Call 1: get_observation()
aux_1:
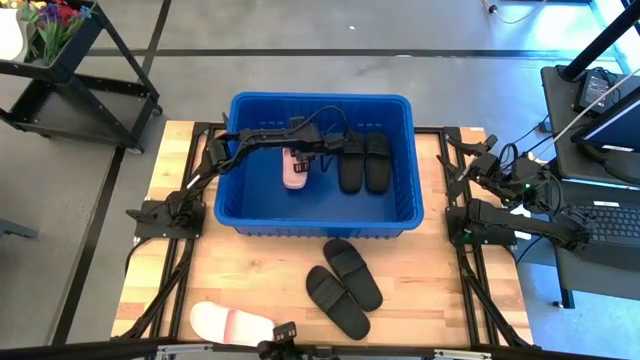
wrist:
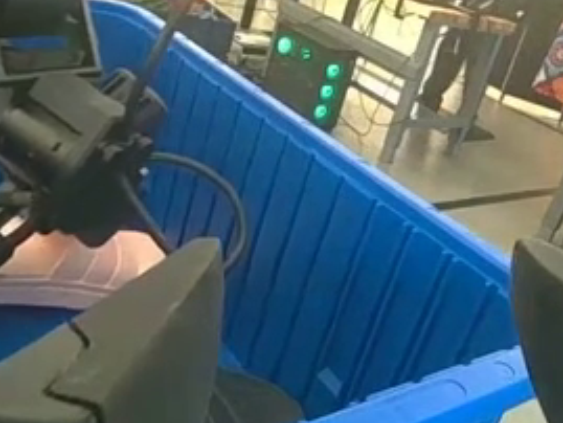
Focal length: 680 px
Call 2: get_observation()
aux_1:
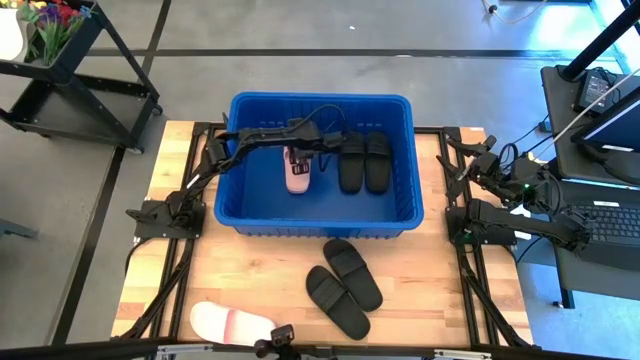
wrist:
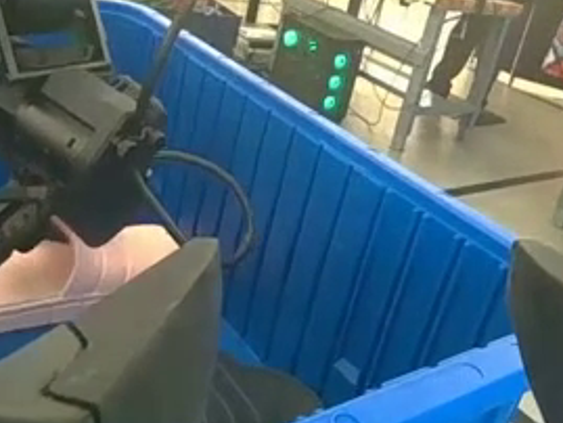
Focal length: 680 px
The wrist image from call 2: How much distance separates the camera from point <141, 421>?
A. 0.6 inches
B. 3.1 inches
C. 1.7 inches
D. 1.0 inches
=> B.
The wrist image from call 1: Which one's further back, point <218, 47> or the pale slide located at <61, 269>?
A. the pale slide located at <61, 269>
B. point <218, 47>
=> B.
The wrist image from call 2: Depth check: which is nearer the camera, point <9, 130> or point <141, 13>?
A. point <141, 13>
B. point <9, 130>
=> B.
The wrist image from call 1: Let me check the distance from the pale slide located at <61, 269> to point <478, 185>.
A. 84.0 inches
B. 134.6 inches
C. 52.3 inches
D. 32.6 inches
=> B.
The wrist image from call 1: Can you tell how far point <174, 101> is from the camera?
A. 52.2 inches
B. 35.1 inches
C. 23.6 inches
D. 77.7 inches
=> C.
